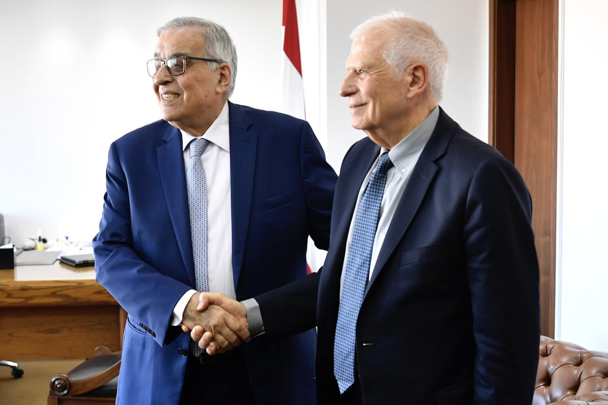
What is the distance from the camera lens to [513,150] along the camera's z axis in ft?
13.7

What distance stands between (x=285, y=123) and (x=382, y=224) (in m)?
0.57

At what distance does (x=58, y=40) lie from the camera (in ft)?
18.0

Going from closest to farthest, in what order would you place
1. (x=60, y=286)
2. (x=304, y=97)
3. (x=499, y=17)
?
(x=60, y=286) → (x=499, y=17) → (x=304, y=97)

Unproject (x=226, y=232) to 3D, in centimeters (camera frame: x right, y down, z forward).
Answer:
(-21, 8, 173)

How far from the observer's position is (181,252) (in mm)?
1687

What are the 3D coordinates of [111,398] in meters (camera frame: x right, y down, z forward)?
(-0.87, 0.89, 2.88)

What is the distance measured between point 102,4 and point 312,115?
2204 millimetres

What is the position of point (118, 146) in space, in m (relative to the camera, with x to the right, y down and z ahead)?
(-0.53, -0.16, 1.82)

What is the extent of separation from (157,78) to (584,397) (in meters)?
1.82

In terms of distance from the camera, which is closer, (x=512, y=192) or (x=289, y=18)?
(x=512, y=192)

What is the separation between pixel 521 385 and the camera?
1279 millimetres

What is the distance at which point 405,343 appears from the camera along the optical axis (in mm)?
1326

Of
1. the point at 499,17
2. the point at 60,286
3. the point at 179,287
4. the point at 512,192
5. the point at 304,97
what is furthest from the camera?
the point at 304,97

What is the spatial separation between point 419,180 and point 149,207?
0.77 meters

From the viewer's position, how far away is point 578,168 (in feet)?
10.5

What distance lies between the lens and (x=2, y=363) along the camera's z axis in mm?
4558

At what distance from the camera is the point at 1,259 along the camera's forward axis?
11.5 ft

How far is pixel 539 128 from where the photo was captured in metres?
3.85

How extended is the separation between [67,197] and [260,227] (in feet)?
14.2

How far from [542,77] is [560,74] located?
507 mm

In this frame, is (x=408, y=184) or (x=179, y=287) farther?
(x=179, y=287)

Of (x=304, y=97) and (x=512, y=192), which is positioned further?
(x=304, y=97)
